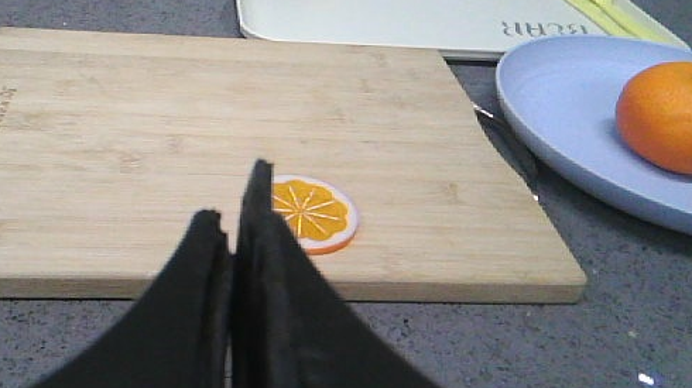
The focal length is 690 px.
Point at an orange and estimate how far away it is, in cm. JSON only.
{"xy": [657, 103], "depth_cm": 43.5}
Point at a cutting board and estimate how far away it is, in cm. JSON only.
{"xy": [85, 143], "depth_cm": 39.2}
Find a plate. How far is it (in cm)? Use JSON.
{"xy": [559, 85], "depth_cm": 52.1}
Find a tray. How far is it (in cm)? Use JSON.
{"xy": [468, 0], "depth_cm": 66.4}
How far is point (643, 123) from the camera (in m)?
0.439
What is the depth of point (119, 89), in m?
0.444
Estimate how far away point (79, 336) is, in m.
0.300
